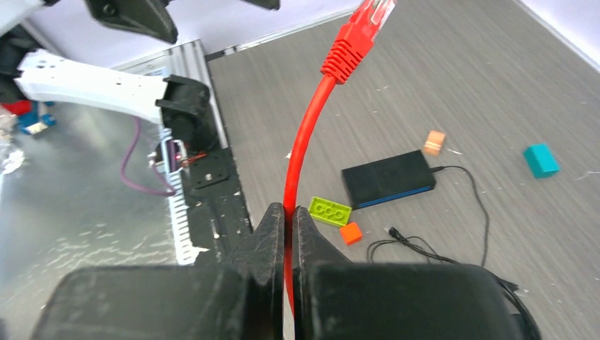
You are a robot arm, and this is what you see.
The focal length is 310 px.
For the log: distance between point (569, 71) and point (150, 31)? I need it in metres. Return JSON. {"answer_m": 0.729}
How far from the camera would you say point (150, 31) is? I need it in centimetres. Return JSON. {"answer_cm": 20.0}
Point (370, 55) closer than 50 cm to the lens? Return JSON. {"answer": false}
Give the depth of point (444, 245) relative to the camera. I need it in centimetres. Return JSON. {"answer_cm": 46.2}
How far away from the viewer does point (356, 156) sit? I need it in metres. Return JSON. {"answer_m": 0.551}
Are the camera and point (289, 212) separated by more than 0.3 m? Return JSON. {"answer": false}
